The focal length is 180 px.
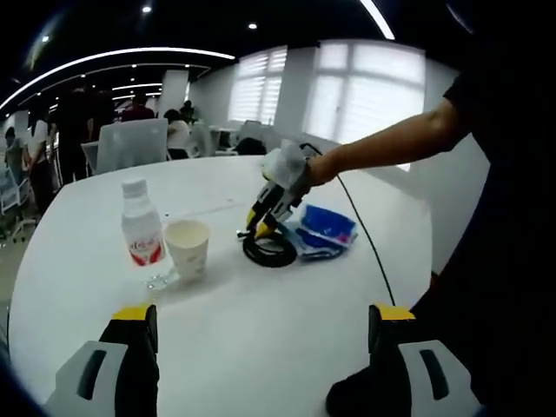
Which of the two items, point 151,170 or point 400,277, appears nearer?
point 400,277

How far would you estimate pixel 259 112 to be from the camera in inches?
120.82

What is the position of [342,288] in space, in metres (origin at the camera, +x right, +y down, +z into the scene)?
(0.123, 0.131, 0.300)

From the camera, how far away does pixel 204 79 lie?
13.901 feet

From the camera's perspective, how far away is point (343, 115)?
6.503 feet

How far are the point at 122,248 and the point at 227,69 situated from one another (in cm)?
500.4

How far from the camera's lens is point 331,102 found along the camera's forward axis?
6.693ft

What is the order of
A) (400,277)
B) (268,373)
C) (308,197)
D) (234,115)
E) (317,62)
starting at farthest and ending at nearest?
(234,115) > (317,62) > (308,197) > (400,277) > (268,373)

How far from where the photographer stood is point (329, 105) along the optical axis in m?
2.07

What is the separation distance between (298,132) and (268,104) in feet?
3.03

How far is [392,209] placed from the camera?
26.45 inches

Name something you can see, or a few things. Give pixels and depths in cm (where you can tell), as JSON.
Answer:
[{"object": "paper cup", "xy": [188, 248], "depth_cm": 23.7}, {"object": "water bottle", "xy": [139, 234]}, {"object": "coiled black cable", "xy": [270, 250]}, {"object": "blue packet", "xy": [323, 229], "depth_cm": 43.1}, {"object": "white table", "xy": [287, 321], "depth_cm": 23.9}]

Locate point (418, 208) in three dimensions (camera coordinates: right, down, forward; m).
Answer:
(0.891, -0.047, 0.890)

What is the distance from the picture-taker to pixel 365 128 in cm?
181.9

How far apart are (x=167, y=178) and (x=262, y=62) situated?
3.56m

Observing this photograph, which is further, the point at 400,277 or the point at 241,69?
the point at 241,69

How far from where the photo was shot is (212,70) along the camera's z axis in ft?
12.74

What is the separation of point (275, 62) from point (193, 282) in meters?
3.64
